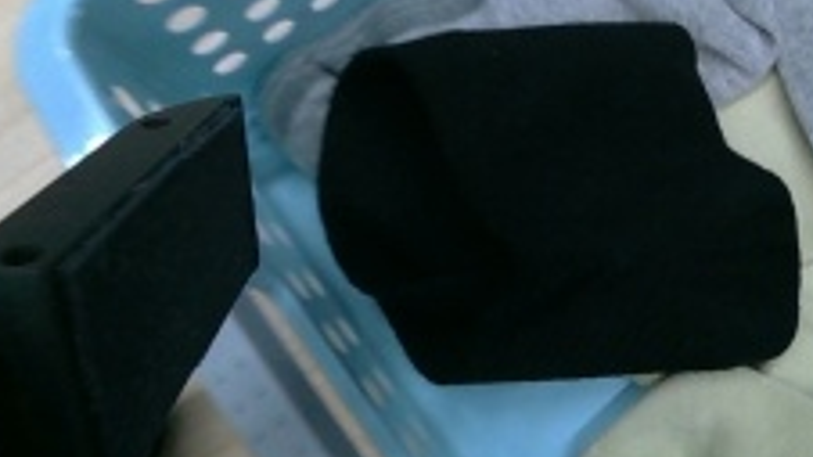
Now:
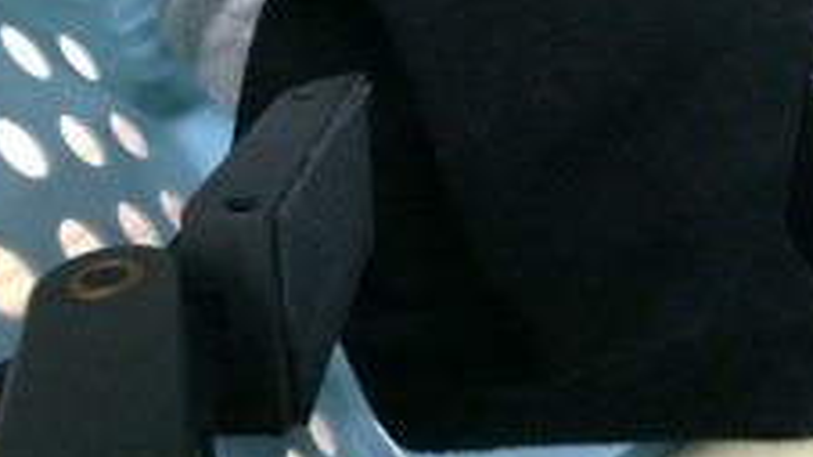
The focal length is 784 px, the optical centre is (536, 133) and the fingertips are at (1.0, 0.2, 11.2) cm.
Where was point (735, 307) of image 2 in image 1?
[650, 253]
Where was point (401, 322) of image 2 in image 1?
[428, 286]
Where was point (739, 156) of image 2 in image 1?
[645, 158]
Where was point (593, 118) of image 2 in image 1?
[540, 131]
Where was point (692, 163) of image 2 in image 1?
[611, 162]
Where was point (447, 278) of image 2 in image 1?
[458, 250]
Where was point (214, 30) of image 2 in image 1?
[297, 114]
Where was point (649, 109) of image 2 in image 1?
[577, 127]
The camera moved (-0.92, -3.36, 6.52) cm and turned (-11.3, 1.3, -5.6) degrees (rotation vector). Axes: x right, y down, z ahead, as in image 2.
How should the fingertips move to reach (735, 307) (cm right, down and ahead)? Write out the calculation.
In image 1: (650, 253)
Lens distortion: small
With the camera's turn undone = (650, 253) rotated by (11.3, -1.3, 5.6) degrees = (626, 107)
Shift in y = 107 - 307 = -200 px
Pixels from centre = 107 - 133 = -26 px
Depth = (focal length · move down - pixels from centre · move ahead) / shift = (784 · (-3.36) - (-26) · 6.52) / (-200) = (-2634.24 - (-169.52)) / (-200) = -2464.72 / (-200) = 12.3 cm
Right of the camera = (x - centre x) · depth / focal length = (735 - 536) · 12.3 / 784 = 3.1 cm
Down from the camera = (y - centre y) · depth / focal length = (307 - 133) · 12.3 / 784 = 2.7 cm
Offset = (right, down, depth) - fingertips = (3.1, 2.7, 12.3) - (1.0, 0.2, 11.2) = (2.1, 2.5, 1.1) cm
Between the fingers? no
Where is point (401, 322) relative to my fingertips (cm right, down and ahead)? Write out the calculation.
In image 1: (428, 286)
Lens distortion: small
With the camera's turn undone = (428, 286) rotated by (11.3, -1.3, 5.6) degrees = (405, 118)
Shift in y = 118 - 322 = -204 px
Pixels from centre = 118 - 133 = -15 px
Depth = (focal length · move down - pixels from centre · move ahead) / shift = (784 · (-3.36) - (-15) · 6.52) / (-204) = (-2634.24 - (-97.8)) / (-204) = -2536.44 / (-204) = 12.4 cm
Right of the camera = (x - centre x) · depth / focal length = (401 - 536) · 12.4 / 784 = -2.1 cm
Down from the camera = (y - centre y) · depth / focal length = (322 - 133) · 12.4 / 784 = 3.0 cm
Offset = (right, down, depth) - fingertips = (-2.1, 3.0, 12.4) - (1.0, 0.2, 11.2) = (-3.1, 2.8, 1.2) cm
Between the fingers? no
